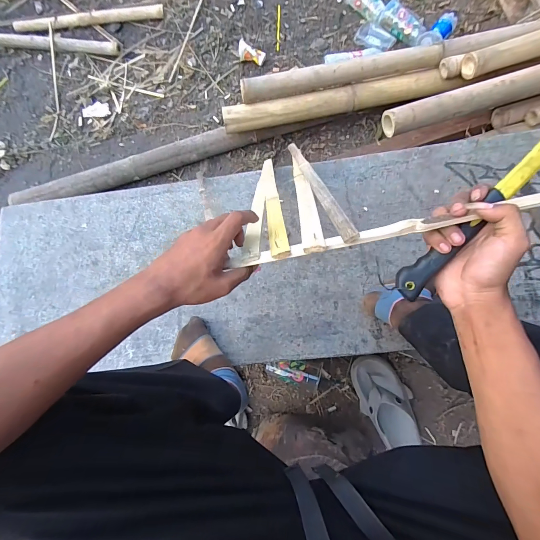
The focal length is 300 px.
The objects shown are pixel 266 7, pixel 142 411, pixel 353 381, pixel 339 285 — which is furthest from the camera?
pixel 266 7

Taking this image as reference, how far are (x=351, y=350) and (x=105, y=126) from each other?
114.8 centimetres

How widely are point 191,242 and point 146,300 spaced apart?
7.9 cm

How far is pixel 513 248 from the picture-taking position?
27.6cm

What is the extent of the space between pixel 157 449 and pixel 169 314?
1.185 feet

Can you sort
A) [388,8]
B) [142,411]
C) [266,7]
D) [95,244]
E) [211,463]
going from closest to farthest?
[142,411]
[211,463]
[95,244]
[388,8]
[266,7]

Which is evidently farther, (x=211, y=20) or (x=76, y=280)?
(x=211, y=20)

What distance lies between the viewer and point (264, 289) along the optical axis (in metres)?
0.677

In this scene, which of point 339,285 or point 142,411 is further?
point 339,285

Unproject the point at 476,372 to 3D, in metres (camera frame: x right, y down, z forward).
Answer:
(0.205, 0.102, 0.300)

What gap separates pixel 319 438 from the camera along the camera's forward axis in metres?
0.655

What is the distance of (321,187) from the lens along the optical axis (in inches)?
17.44

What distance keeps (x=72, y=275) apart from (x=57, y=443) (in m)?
0.557

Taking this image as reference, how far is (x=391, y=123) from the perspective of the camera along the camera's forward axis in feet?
2.620

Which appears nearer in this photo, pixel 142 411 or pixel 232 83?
pixel 142 411

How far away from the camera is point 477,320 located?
0.991 ft

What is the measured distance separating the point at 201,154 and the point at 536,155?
0.900 meters

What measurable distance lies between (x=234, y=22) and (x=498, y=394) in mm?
1375

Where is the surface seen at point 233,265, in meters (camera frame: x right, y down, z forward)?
(-0.044, -0.005, 0.361)

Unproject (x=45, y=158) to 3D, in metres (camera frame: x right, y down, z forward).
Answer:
(-0.823, -0.408, 1.111)

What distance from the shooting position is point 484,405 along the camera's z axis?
290 mm

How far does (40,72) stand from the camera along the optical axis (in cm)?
117.9

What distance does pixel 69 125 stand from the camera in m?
1.130
